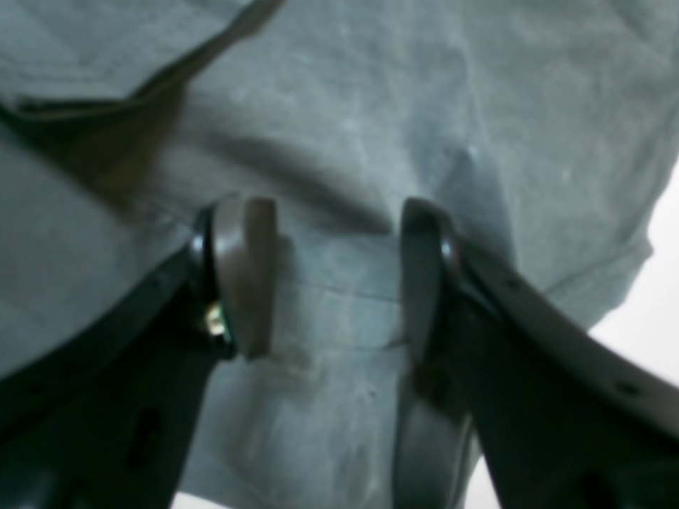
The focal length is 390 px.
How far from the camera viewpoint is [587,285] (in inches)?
6.84

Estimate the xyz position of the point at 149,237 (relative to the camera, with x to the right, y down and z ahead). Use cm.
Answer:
(-5.9, -0.5, 11.9)

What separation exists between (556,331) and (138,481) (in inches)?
3.01

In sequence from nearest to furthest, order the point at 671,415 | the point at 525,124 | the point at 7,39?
the point at 671,415 < the point at 7,39 < the point at 525,124

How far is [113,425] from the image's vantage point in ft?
0.198

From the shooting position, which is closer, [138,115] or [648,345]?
[138,115]

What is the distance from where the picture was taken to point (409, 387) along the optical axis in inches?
5.51

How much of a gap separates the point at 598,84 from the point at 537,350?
14.5 cm

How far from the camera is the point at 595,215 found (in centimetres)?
16.3

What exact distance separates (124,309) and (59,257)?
0.061 m

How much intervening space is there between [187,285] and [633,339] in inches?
8.35

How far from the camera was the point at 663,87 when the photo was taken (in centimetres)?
16.1

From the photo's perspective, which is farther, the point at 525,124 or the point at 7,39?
the point at 525,124

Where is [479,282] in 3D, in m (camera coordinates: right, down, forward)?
(0.029, 0.006, 0.081)

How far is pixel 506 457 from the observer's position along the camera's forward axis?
0.072 metres

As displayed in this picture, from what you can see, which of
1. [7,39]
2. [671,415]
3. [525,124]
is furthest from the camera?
[525,124]

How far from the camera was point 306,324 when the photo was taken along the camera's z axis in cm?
13.1

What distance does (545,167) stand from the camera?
154mm

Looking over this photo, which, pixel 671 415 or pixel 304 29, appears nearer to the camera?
pixel 671 415

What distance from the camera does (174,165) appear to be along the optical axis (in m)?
0.116

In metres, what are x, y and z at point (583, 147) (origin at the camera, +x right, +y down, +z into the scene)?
(0.099, -0.044, 0.158)

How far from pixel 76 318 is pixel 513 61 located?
177 mm

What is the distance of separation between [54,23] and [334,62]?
85 mm
